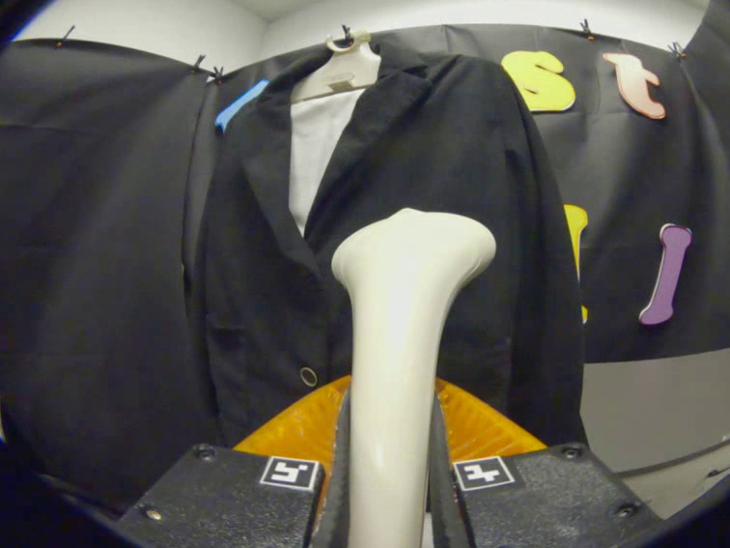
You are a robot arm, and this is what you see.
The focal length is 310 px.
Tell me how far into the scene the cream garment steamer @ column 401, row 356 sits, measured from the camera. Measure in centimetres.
12.1
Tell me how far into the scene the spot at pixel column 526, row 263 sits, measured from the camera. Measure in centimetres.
24.4
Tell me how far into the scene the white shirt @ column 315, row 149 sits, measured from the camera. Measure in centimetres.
32.1
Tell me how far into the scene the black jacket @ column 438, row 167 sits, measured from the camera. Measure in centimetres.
25.8
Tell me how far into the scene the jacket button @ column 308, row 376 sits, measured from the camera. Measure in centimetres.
28.5
